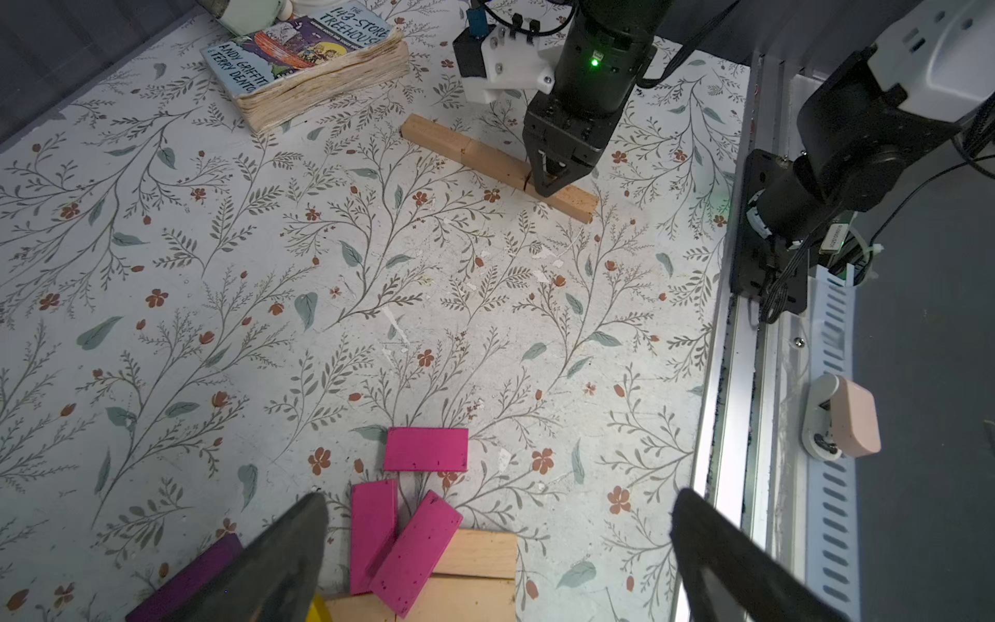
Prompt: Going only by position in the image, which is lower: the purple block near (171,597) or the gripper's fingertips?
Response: the purple block near (171,597)

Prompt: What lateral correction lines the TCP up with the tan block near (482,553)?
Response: left by 0.010m

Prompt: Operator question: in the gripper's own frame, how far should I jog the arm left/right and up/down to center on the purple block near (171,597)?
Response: left by 0.198m; down by 0.154m

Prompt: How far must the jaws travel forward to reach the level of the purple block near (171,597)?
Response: 0.053m

